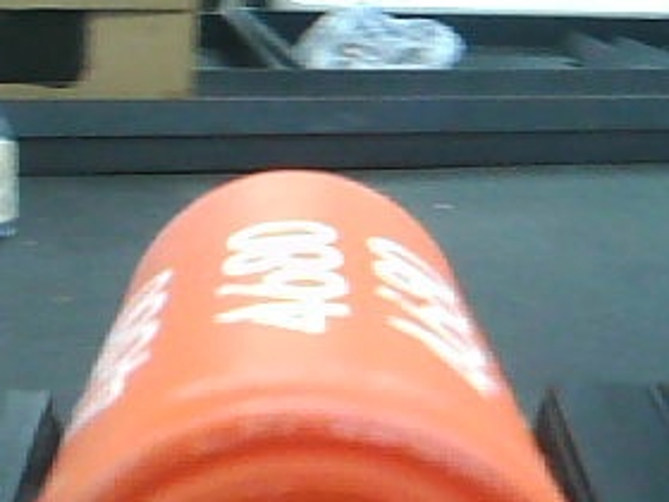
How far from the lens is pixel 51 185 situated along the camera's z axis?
1062 mm

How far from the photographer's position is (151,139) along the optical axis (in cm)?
105.6

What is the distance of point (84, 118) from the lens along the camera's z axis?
3.379 feet

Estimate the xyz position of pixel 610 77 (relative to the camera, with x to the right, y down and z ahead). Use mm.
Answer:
(323, -204, 1388)

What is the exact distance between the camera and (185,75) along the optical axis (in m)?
1.073

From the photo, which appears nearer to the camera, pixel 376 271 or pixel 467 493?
pixel 467 493

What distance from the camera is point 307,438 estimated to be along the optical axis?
0.090m

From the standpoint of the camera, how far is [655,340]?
0.905m

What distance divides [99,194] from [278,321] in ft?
3.127

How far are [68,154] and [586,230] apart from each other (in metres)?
0.477

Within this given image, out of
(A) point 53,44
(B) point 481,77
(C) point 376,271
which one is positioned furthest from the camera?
(B) point 481,77

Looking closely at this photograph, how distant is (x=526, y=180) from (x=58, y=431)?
1127 mm

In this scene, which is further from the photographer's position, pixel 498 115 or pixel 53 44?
pixel 498 115

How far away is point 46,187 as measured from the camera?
1.059m

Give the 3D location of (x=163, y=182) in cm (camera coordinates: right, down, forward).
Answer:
(-15.7, -6.2, 107.8)

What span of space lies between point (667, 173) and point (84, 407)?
1.219 m

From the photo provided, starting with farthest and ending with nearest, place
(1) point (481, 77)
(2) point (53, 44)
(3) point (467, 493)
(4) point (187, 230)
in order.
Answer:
(1) point (481, 77) > (2) point (53, 44) > (4) point (187, 230) > (3) point (467, 493)

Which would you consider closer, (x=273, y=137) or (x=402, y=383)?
(x=402, y=383)

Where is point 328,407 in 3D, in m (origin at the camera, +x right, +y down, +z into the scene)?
(0.000, 0.012, 0.092)

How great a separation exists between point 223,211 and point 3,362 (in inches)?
25.53

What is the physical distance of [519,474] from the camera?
9.2 centimetres

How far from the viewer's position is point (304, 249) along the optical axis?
0.139m
